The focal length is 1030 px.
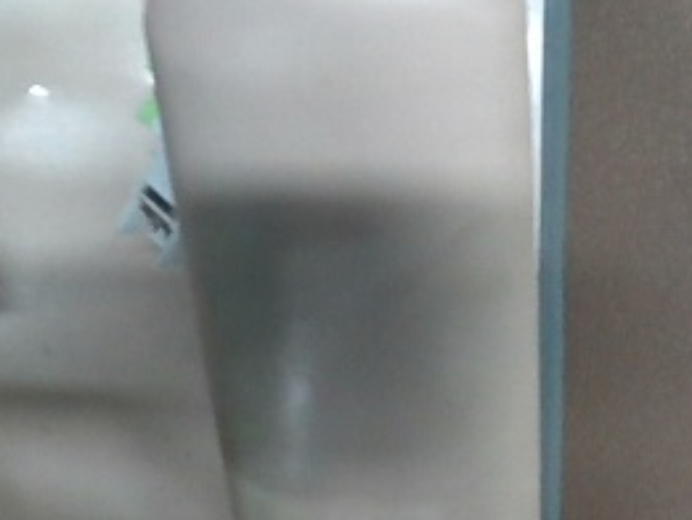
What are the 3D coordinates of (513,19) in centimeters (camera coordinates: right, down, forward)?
(2.0, -2.8, 12.1)

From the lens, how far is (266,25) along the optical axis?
11.4cm

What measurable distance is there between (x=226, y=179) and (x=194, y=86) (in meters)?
0.01

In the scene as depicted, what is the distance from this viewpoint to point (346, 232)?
11.9 cm

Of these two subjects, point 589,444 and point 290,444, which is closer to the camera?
point 290,444

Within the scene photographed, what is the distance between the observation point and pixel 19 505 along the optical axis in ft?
0.68

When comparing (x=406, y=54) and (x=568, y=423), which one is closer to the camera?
(x=406, y=54)

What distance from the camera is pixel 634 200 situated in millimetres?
178

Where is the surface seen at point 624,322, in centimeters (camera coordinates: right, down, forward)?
(5.0, 1.1, 17.9)

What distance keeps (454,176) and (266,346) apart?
3.1cm

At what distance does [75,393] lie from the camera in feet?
0.67

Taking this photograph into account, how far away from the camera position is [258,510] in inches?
5.38

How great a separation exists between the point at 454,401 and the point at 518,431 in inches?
0.51

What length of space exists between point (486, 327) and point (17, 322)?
112mm

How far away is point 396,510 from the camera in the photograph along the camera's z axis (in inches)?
5.03

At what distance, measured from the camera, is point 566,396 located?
183mm

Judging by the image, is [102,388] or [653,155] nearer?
[653,155]
